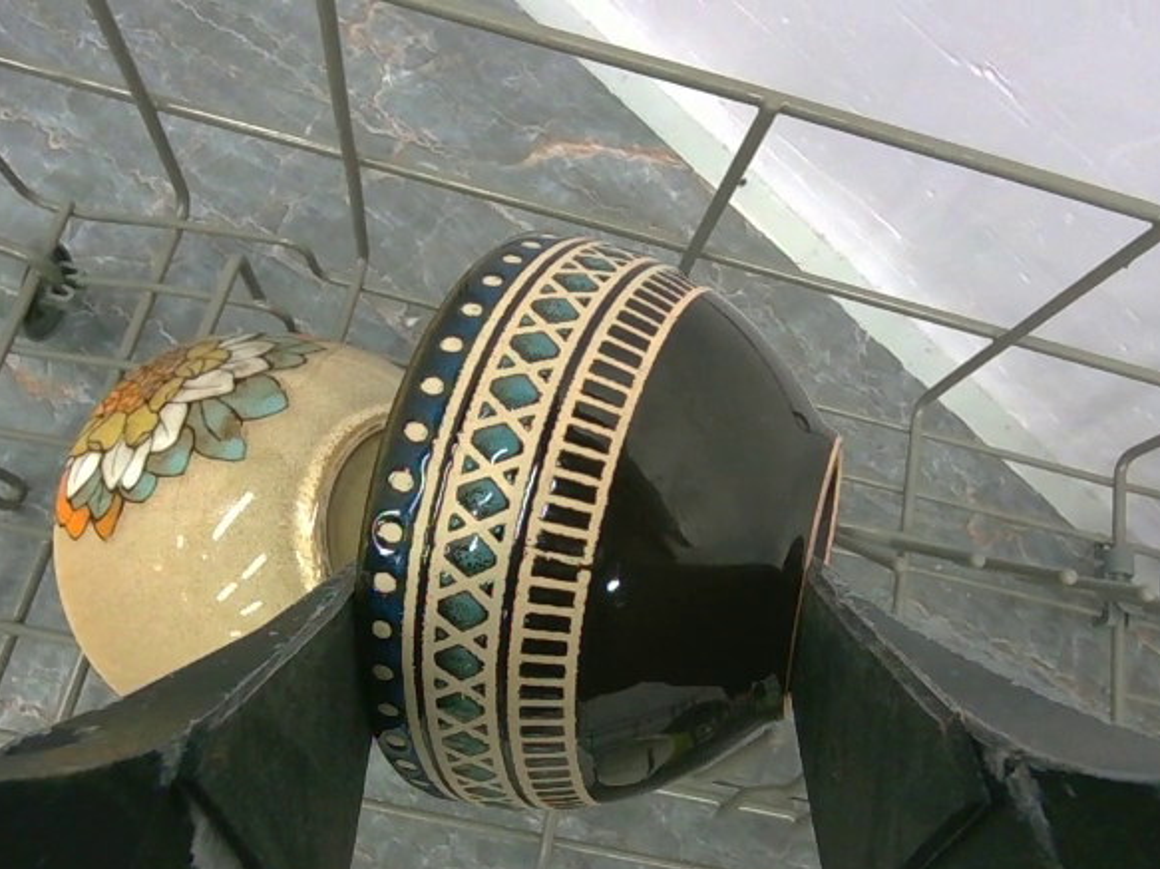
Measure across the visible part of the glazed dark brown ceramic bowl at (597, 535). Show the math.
Actual span ≈ 8.8 cm
Edge pixels: (518, 805), (669, 267)
Apparent span = √((669 − 518)² + (805 − 267)²) = 559 px
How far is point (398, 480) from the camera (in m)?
0.118
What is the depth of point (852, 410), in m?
0.378
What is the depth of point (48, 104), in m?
0.355
